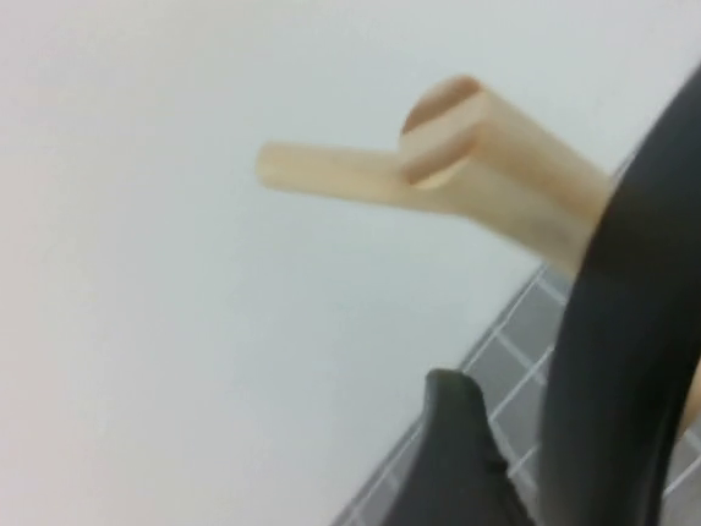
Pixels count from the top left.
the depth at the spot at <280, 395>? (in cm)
Approx. 52.6 cm
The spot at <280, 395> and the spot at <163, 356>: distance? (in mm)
Approx. 95 mm
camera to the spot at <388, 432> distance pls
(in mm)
Approx. 586 mm
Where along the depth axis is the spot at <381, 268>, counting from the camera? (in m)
Approx. 0.502 m
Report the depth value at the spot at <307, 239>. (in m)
Approx. 0.469 m
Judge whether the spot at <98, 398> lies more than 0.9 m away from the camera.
No
